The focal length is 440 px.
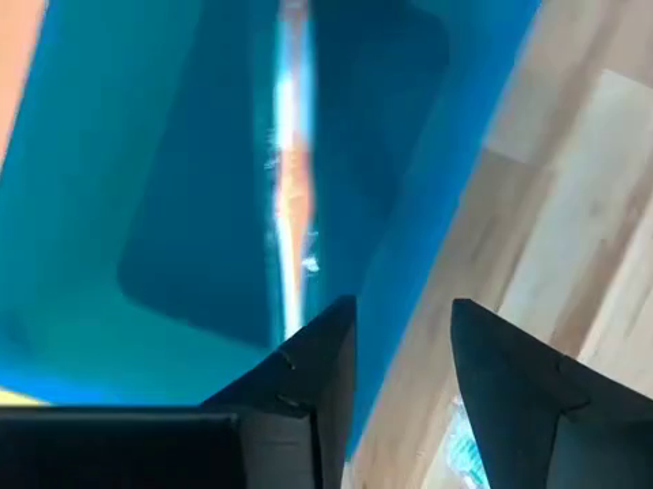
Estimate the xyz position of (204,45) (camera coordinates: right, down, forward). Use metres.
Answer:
(-0.048, -0.080, 0.182)

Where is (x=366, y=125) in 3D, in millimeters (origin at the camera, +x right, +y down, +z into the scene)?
(17, -50, 183)

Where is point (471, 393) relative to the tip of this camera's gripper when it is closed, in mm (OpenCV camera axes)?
(10, 10, -21)

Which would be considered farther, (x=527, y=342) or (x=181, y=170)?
(x=181, y=170)

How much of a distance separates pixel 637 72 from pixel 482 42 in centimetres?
6.8

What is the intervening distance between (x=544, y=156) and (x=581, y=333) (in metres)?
0.082

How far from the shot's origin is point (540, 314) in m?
0.191

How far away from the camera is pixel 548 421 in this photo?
0.058m

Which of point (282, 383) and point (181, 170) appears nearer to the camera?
point (282, 383)

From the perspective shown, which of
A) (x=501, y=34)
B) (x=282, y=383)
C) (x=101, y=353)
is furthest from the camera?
(x=101, y=353)

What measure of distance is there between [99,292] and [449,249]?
0.152 m

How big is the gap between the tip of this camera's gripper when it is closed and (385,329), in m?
0.089

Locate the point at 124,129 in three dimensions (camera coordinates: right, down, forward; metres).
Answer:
(-0.082, -0.047, 0.188)

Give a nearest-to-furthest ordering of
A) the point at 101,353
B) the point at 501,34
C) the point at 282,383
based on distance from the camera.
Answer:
1. the point at 282,383
2. the point at 501,34
3. the point at 101,353

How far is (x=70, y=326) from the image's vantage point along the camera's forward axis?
0.197 meters

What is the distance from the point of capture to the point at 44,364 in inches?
7.71

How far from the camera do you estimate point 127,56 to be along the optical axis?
0.598ft

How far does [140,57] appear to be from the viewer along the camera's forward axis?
0.183m

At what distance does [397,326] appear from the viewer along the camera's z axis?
19.5 centimetres

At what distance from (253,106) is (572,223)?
146 mm

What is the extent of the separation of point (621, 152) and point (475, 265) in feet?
0.261

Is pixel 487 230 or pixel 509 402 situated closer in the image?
pixel 509 402

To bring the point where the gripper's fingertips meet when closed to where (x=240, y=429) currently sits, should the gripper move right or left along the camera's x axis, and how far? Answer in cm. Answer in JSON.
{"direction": "left", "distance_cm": 2.7}

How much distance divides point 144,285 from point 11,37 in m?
0.112

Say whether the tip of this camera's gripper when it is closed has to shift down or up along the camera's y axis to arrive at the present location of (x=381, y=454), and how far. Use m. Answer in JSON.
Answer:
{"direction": "down", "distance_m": 0.079}

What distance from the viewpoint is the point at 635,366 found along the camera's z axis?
0.192 m

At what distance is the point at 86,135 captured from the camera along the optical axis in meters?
0.188
